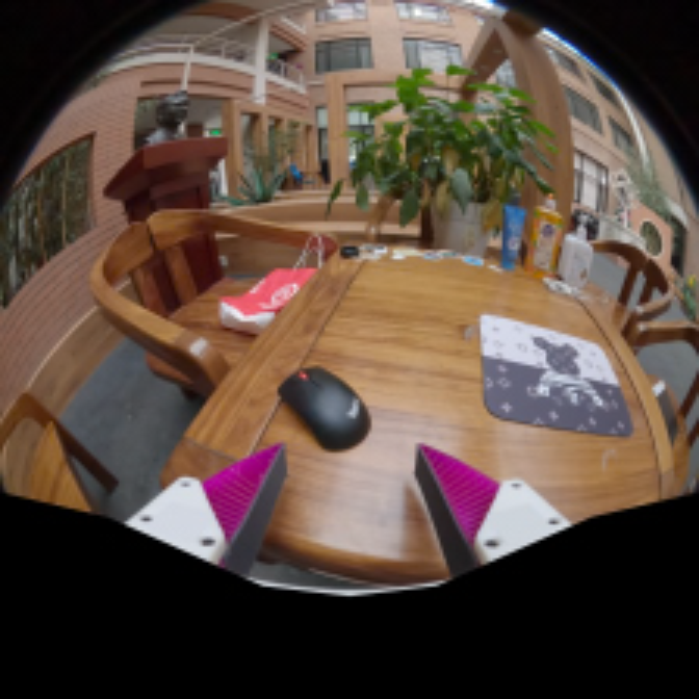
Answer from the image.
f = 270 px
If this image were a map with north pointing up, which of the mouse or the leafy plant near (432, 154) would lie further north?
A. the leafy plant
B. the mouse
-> A
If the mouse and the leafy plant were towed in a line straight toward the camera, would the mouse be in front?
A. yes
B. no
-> A
